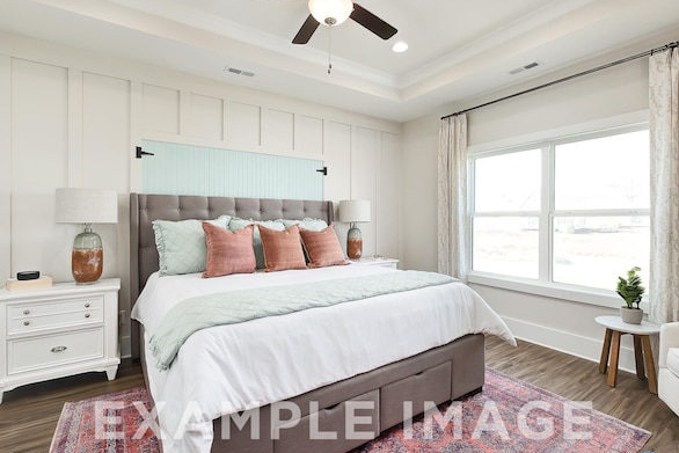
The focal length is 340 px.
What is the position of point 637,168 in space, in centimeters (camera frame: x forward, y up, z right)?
(291, 50, 257)

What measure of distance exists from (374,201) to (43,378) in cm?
385

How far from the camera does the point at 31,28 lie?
8.65 feet

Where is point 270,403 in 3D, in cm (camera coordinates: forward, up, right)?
(151, -79, -31)

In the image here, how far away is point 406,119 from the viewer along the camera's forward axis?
16.3 ft

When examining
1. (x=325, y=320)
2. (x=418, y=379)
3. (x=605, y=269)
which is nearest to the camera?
(x=325, y=320)

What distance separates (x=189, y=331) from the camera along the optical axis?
4.67 feet

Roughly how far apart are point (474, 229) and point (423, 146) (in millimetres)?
1376

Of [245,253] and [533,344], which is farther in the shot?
[533,344]

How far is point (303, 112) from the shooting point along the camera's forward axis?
4.14 m

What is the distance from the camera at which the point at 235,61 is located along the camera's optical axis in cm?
315

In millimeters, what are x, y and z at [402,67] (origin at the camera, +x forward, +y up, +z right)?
(3850, 1785, 713)

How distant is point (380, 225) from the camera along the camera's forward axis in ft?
16.2

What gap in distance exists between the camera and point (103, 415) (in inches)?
85.6

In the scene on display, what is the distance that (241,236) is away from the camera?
2948 millimetres

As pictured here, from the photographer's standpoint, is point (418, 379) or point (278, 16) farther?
point (278, 16)

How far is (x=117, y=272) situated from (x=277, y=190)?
1.75 m

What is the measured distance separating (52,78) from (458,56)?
3692 millimetres

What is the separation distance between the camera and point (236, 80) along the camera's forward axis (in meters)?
3.56

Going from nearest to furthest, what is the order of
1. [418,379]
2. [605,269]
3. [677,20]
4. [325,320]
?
1. [325,320]
2. [418,379]
3. [677,20]
4. [605,269]

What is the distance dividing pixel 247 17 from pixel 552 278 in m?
3.82

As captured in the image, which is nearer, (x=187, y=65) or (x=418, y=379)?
(x=418, y=379)

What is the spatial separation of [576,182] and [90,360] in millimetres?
4503
